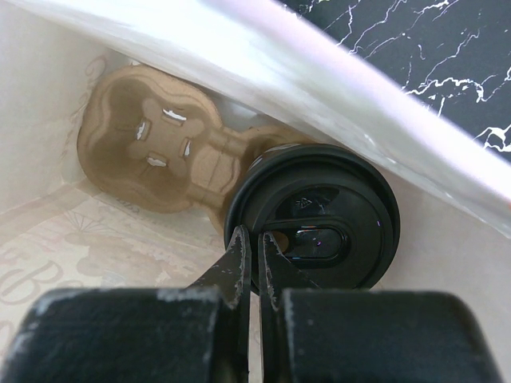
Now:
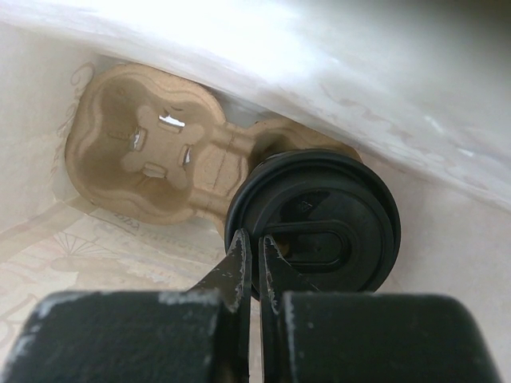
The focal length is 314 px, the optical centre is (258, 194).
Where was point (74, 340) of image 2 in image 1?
on the gripper
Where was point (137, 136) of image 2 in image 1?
[142, 126]
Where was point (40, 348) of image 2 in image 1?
on the gripper
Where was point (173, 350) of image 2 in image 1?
on the gripper
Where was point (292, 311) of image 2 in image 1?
on the gripper
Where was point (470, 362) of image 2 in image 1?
on the gripper
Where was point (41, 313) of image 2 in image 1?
on the gripper
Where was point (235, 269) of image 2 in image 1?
on the gripper
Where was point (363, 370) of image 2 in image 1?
on the gripper
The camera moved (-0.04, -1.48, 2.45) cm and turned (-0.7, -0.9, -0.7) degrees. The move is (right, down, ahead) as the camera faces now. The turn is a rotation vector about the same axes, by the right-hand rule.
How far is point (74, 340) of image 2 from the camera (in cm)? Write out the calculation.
Same point in image 1: it moves with the camera, so can't triangulate
Estimated depth ≈ 3.1 cm
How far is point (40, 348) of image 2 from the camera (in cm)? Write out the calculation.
Same point in image 1: it moves with the camera, so can't triangulate
Estimated depth ≈ 3.0 cm
